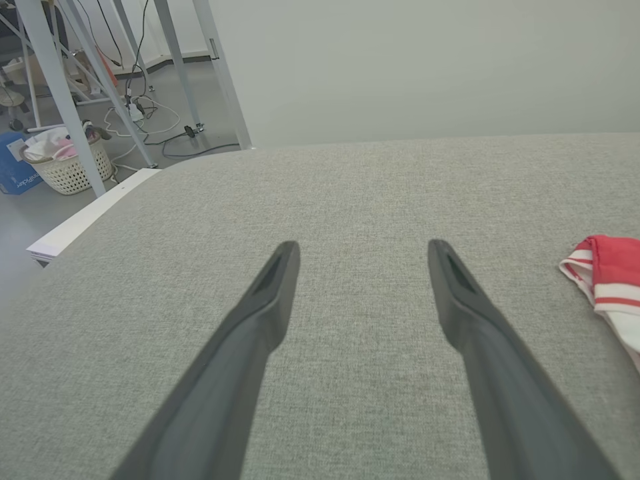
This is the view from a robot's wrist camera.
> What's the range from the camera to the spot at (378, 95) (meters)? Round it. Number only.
0.58
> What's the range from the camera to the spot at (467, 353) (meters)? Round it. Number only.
0.08
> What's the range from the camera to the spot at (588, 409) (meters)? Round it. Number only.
0.14
